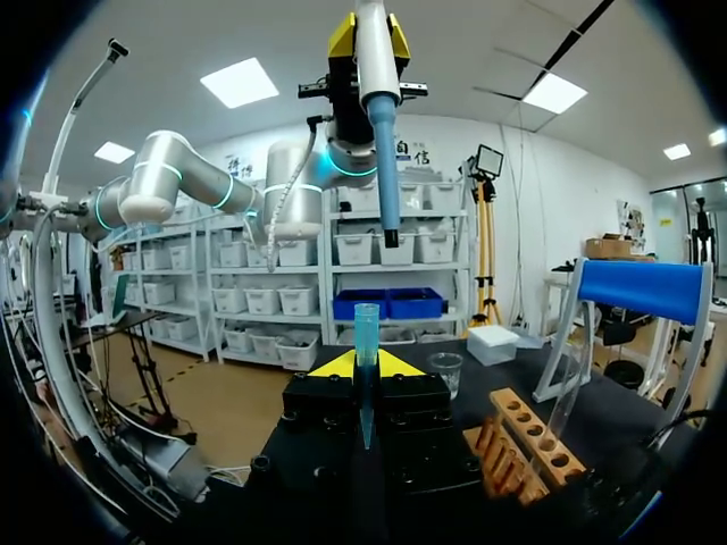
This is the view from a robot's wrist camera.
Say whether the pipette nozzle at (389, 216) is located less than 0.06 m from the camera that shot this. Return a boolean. false
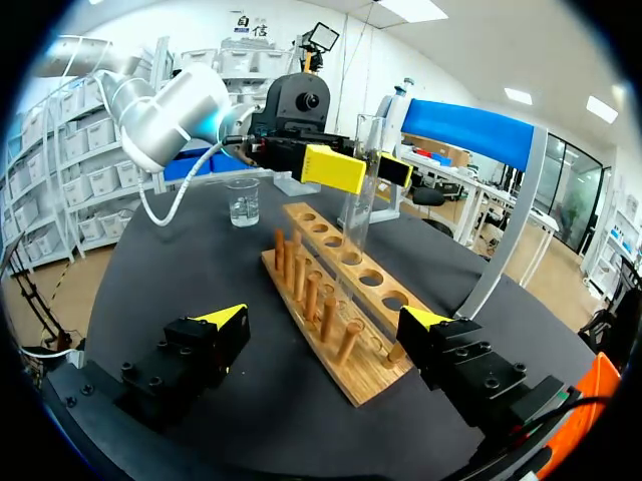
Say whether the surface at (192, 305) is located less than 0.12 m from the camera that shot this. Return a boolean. false
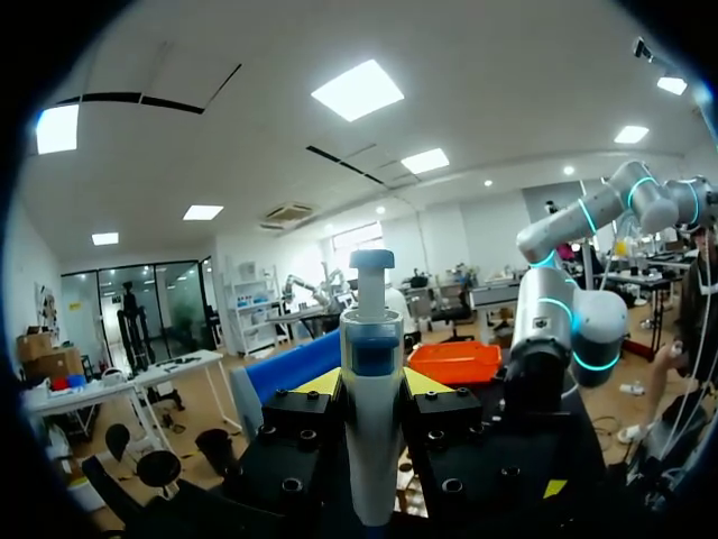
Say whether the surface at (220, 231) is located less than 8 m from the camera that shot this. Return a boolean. true
